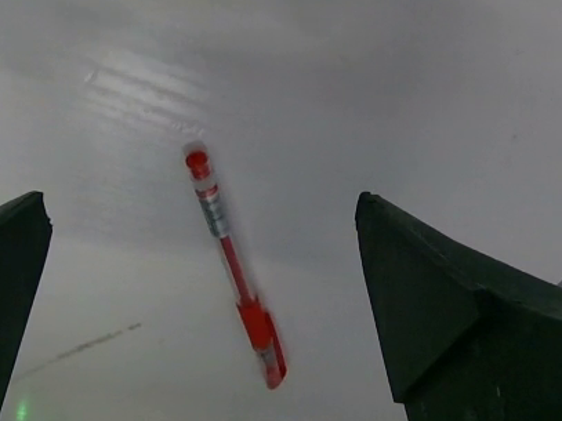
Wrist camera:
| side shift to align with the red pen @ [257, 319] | Right: 22mm. |
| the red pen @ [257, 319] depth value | 252mm. |
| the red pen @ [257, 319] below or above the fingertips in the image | Below. |
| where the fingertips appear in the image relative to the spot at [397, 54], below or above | Below. |
